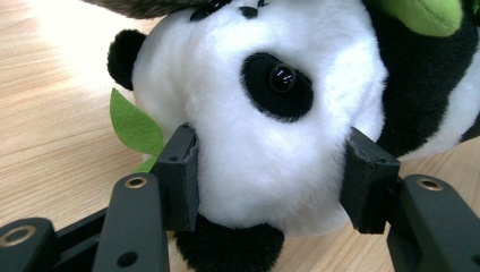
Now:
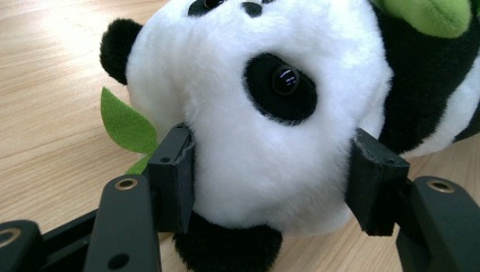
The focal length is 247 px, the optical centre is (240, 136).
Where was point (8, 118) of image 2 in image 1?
[25, 113]
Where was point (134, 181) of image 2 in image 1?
[143, 180]
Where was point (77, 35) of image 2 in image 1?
[93, 37]
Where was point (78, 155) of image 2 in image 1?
[89, 152]
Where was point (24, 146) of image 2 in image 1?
[38, 141]
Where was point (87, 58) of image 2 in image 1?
[102, 59]
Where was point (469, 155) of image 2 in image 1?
[477, 170]
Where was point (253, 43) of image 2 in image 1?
moved
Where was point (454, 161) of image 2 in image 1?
[462, 175]
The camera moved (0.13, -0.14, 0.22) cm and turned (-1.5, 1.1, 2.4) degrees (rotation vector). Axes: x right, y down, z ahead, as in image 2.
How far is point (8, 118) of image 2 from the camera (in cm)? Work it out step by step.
Same point in image 1: (25, 113)
Lens distortion: small
Corrected for the turn = (25, 113) rotated by (1.5, -1.1, -2.4) degrees = (15, 115)
Parallax in x = 15 - 8 = 7 px, too small to triangulate
Estimated depth: about 14.6 cm
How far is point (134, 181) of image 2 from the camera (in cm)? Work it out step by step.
Same point in image 1: (143, 180)
Lens distortion: small
Corrected for the turn = (143, 180) rotated by (1.5, -1.1, -2.4) degrees = (140, 178)
Parallax in x = 140 - 134 = 6 px, too small to triangulate
Estimated depth: about 6.7 cm
